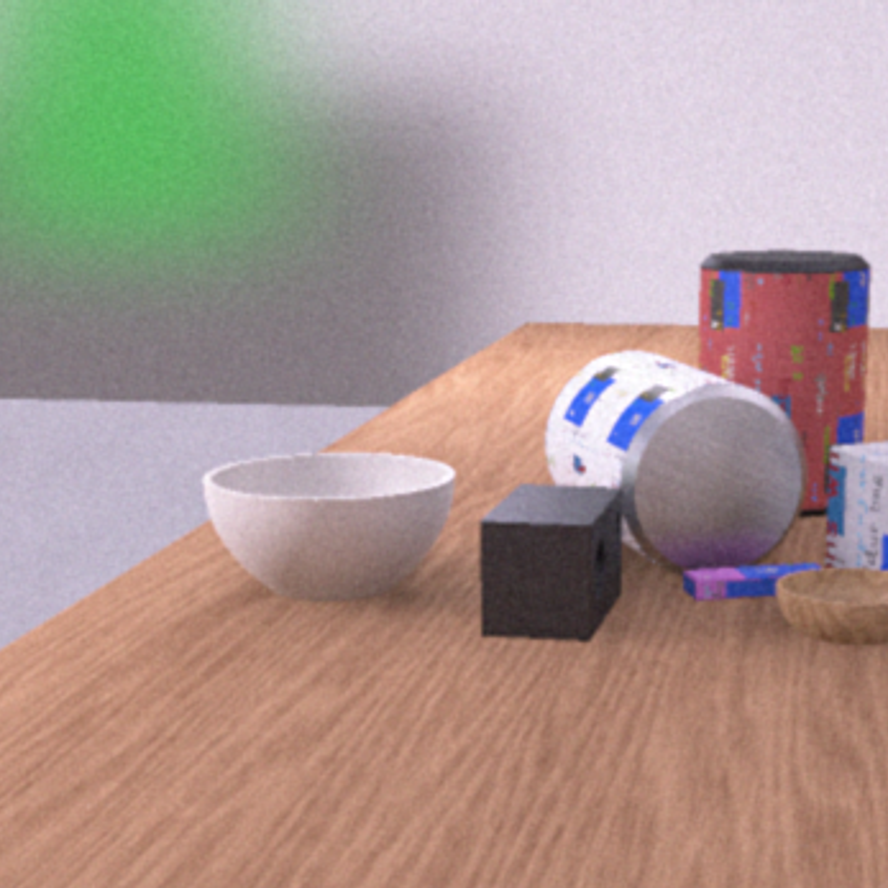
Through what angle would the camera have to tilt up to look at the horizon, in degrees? 10
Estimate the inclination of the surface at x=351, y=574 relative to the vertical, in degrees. 39
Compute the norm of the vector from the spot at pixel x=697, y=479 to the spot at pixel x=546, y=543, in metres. 0.095
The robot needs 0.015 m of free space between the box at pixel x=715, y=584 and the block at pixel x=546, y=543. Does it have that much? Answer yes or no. Yes
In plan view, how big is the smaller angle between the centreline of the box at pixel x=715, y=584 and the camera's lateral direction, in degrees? 11
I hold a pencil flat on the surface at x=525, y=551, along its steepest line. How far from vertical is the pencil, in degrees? 0
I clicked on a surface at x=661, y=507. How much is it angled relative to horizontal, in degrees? 90
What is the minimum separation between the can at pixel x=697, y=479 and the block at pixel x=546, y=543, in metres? 0.011
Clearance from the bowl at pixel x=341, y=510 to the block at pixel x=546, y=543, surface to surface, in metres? 0.025
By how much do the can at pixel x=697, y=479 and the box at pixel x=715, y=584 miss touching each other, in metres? 0.010
